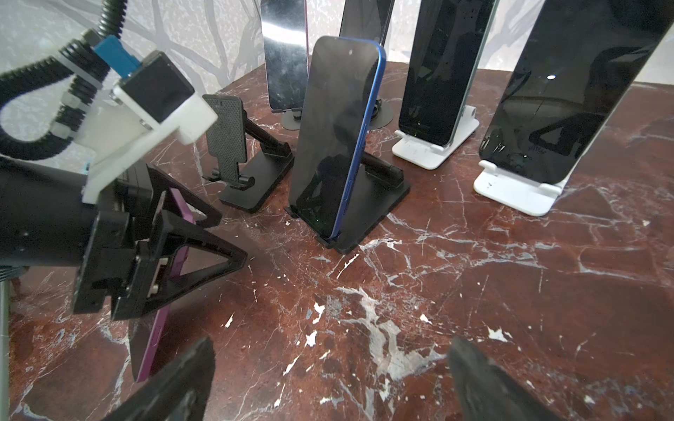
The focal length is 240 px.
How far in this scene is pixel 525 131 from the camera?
0.212 m

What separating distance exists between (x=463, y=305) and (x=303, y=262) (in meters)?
0.149

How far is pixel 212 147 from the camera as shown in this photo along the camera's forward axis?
302 millimetres

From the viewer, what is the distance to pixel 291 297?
0.229m

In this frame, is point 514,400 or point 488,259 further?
point 488,259

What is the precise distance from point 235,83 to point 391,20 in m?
0.410

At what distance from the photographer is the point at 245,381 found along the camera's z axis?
192 mm

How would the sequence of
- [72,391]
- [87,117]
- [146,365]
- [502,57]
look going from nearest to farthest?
[87,117], [146,365], [72,391], [502,57]

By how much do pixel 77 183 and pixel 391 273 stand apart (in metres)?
0.238

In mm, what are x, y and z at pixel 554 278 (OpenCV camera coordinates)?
(182, 50, 192)

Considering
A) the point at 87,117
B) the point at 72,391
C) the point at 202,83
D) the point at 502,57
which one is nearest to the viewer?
the point at 87,117

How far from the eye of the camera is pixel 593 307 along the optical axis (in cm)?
17.5

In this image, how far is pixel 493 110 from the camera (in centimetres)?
33.8

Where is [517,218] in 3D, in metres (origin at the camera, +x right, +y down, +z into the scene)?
(0.183, 0.006, 0.230)

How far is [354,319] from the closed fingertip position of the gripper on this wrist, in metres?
0.117

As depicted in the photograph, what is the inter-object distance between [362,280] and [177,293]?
0.151m

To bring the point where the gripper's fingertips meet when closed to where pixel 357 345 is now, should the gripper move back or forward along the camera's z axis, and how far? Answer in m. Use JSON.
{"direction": "forward", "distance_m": 0.097}

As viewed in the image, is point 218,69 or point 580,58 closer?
point 580,58

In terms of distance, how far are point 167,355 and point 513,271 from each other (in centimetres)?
31.5

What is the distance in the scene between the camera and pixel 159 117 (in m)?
0.148

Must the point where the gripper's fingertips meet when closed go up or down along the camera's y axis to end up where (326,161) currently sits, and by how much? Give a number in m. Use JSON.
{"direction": "up", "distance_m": 0.091}

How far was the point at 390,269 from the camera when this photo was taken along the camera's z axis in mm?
226

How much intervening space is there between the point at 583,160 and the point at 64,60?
43.4 centimetres

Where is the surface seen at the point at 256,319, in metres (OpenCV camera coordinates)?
(-0.069, 0.093, 0.222)

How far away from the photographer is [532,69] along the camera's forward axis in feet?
0.647

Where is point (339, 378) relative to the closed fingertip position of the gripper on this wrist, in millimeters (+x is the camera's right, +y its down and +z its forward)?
(7, 67, 85)

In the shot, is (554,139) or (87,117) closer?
(87,117)
